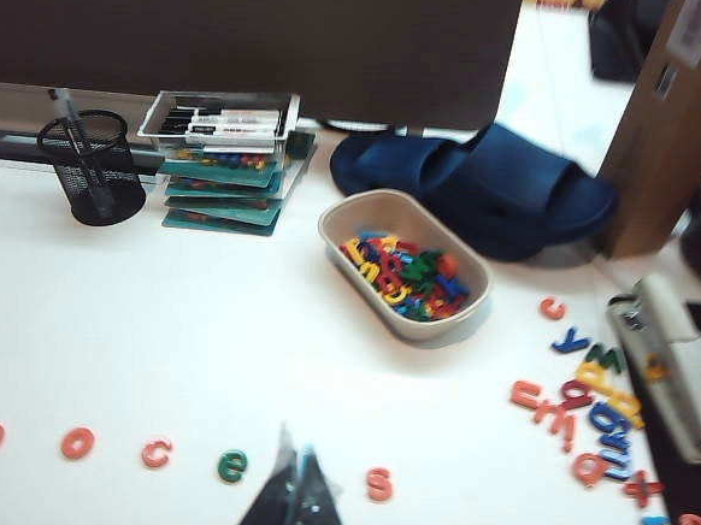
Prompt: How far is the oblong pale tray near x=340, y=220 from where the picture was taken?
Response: 58.7 centimetres

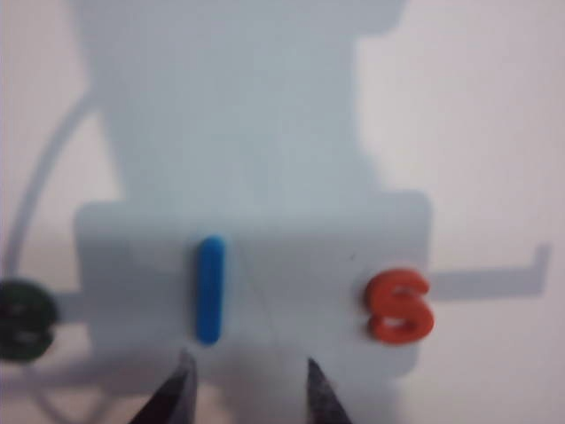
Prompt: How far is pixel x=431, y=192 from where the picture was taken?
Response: 12.2 centimetres

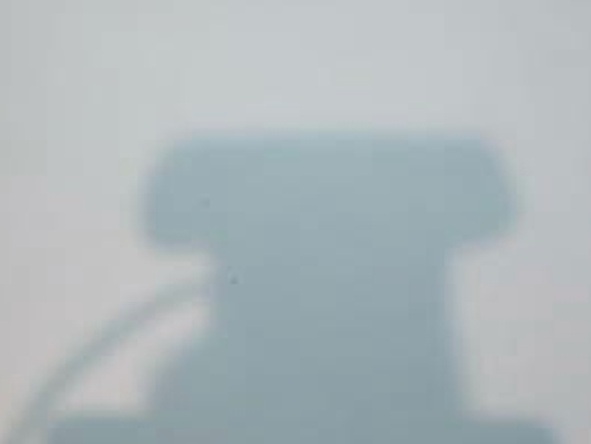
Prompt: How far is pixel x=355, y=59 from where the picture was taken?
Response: 25.9 centimetres

